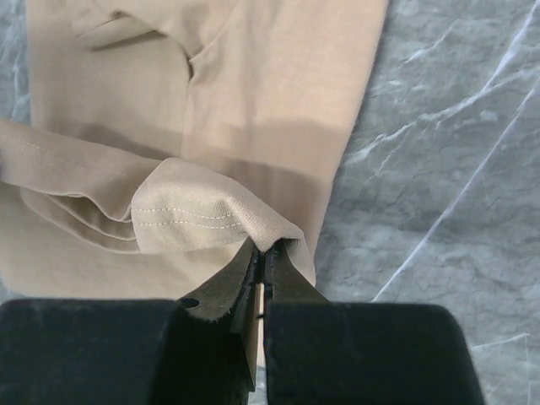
depth from camera for pixel (235, 121)
Report lengths in centimetres. Format: JSON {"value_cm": 20.0}
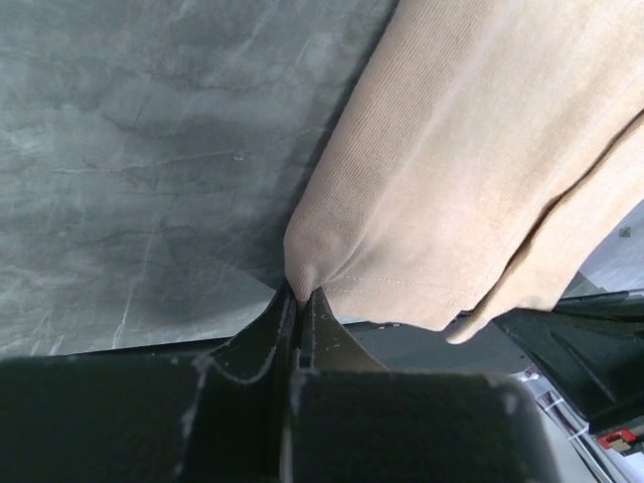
depth from camera for pixel (50, 303)
Report lengths in centimetres. Format: JSON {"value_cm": 10.9}
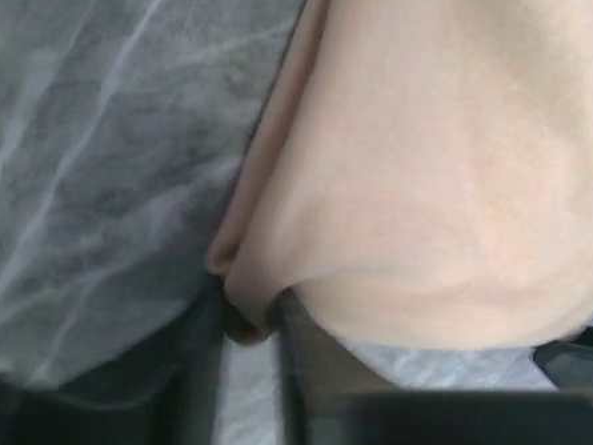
depth from camera for pixel (464, 27)
Report lengths in centimetres. Format: JSON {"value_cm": 14.1}
